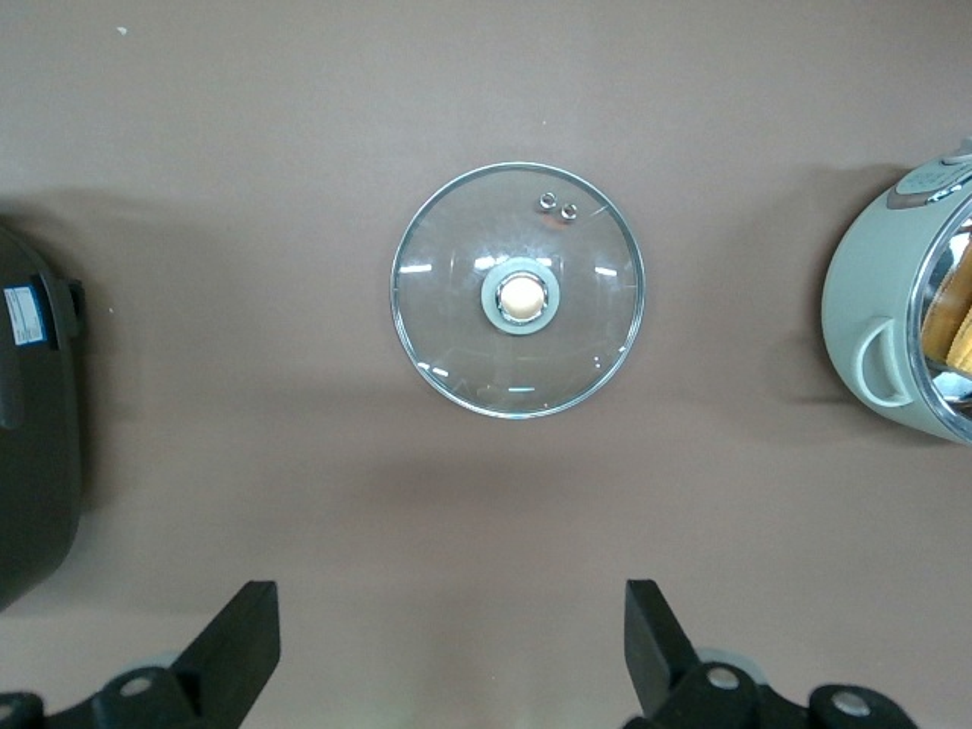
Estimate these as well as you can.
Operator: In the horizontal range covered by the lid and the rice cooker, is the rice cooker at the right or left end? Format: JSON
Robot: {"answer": "left"}
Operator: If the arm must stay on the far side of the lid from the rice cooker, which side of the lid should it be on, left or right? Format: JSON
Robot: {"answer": "right"}
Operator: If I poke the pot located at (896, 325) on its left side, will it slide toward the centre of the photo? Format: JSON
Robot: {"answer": "no"}
